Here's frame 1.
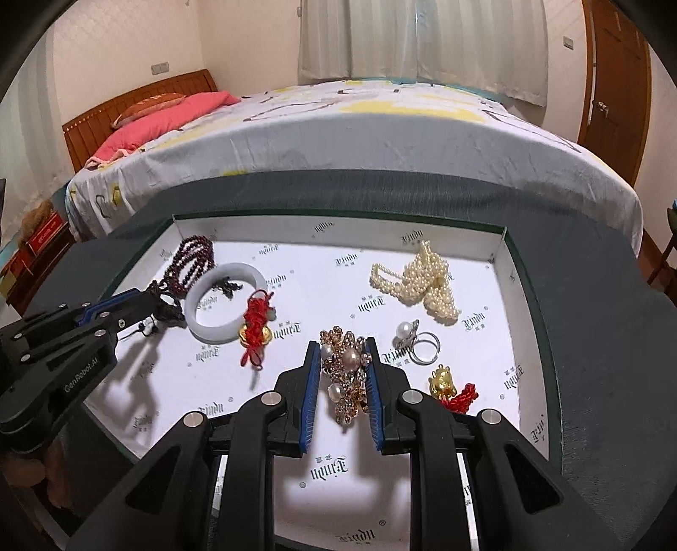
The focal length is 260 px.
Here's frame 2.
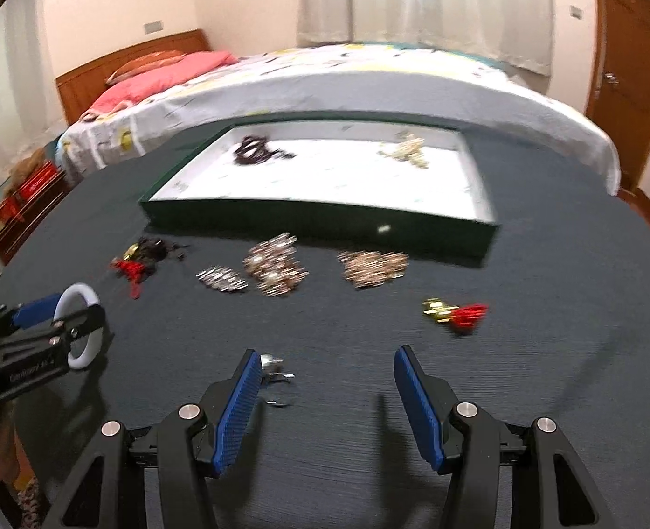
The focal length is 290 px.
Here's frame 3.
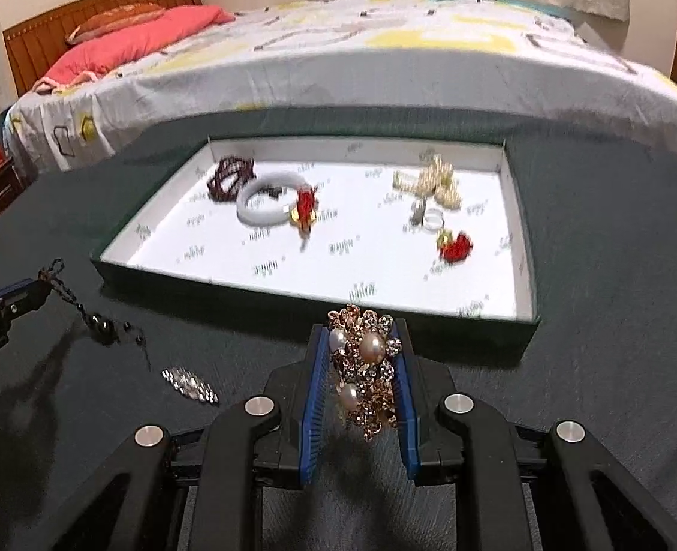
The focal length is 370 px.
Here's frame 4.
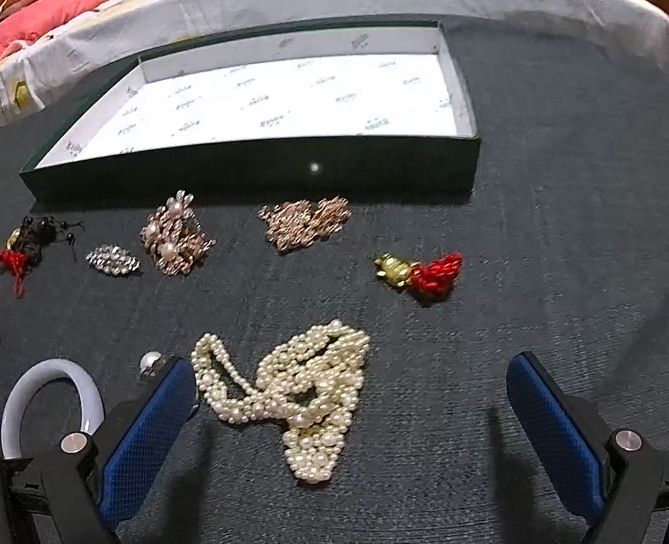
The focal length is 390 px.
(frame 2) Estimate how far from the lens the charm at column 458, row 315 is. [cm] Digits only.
16
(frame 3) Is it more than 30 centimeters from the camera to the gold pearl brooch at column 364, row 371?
no
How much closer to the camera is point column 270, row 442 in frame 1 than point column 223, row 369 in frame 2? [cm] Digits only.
9
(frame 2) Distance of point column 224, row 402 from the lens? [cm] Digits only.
8
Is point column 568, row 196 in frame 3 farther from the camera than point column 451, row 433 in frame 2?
yes
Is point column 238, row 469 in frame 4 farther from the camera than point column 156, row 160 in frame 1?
no
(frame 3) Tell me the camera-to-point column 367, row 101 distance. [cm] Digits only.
53
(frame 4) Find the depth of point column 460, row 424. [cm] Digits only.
12
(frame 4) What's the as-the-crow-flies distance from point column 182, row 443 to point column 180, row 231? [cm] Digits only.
10
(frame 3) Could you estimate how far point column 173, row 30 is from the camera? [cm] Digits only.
115
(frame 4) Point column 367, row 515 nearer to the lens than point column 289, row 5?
yes
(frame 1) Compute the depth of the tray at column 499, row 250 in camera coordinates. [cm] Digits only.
18
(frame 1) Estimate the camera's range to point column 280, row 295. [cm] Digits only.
19
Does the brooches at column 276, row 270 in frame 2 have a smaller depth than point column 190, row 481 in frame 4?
no
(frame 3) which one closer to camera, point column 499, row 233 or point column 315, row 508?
point column 315, row 508
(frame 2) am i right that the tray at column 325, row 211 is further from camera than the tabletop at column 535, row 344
yes
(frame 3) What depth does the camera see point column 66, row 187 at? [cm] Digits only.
45
